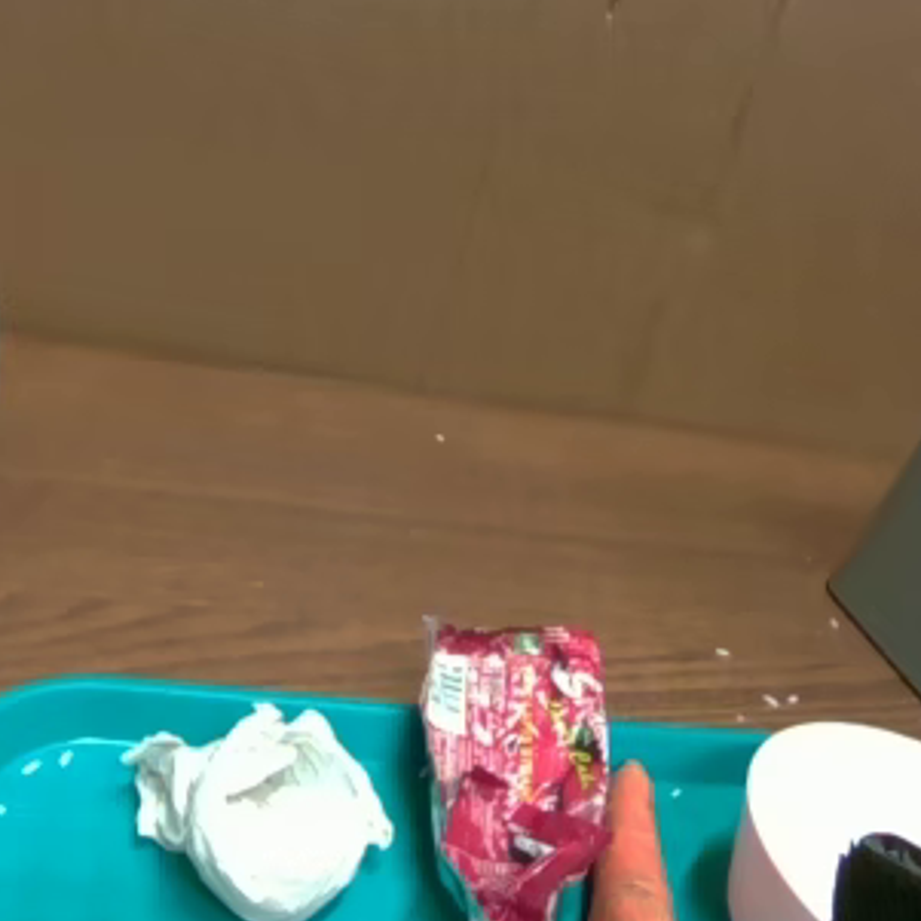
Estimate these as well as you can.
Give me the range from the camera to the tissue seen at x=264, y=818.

Somewhere near 27.8 centimeters.

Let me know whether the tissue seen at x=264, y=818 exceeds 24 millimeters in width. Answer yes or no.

yes

